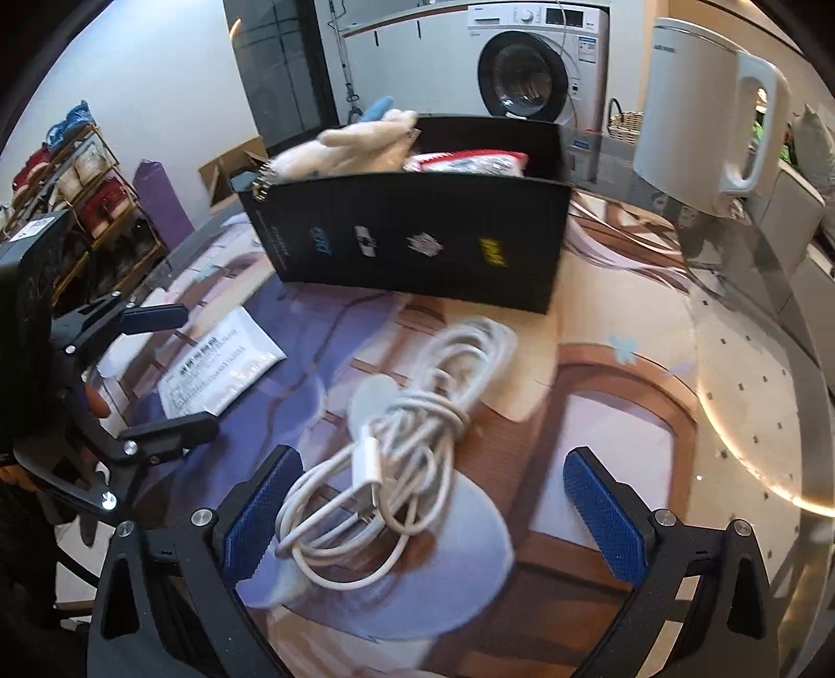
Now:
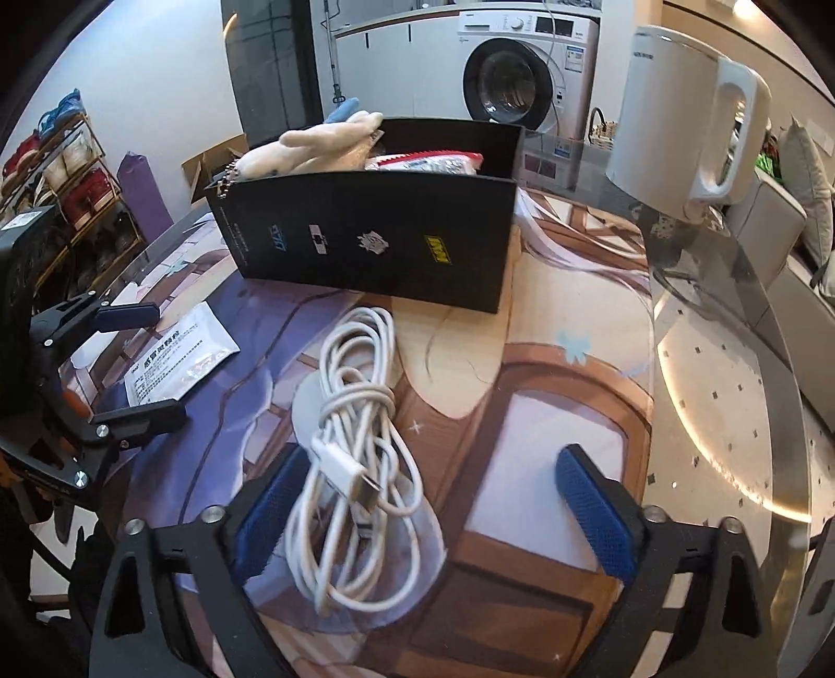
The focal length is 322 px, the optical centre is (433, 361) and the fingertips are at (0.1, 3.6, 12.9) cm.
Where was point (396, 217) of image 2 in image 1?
[446, 218]
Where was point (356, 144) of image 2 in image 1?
[394, 143]
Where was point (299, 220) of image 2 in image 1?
[343, 222]
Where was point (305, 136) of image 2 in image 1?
[345, 136]
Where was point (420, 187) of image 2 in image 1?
[471, 189]
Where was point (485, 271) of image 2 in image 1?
[538, 273]
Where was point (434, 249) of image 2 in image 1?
[489, 251]
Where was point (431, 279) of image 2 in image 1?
[483, 281]
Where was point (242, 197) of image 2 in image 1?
[281, 199]
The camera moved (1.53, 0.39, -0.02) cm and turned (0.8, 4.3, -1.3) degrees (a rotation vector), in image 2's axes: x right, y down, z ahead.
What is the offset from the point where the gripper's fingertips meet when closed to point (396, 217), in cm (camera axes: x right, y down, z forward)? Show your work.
Match in image 1: (446, 218)
Lens distortion: too large to triangulate
Estimated depth: about 13.2 cm
Right of the camera: about -1.6 cm
Down from the camera: about -6.4 cm
Offset = (right, down, depth) - fingertips = (-1.6, -6.4, 13.2) - (0.1, 3.6, 12.9) = (-1.7, -10.0, 0.3) cm
Would closing now pinch that exact spot? no
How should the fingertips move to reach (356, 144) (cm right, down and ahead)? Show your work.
Match in image 1: (394, 143)
Lens distortion: too large to triangulate
Estimated depth: about 16.6 cm
Right of the camera: about -4.9 cm
Down from the camera: about -13.9 cm
Offset = (right, down, depth) - fingertips = (-4.9, -13.9, 16.6) - (0.1, 3.6, 12.9) = (-5.0, -17.5, 3.7) cm
Would closing now pinch that exact spot? no
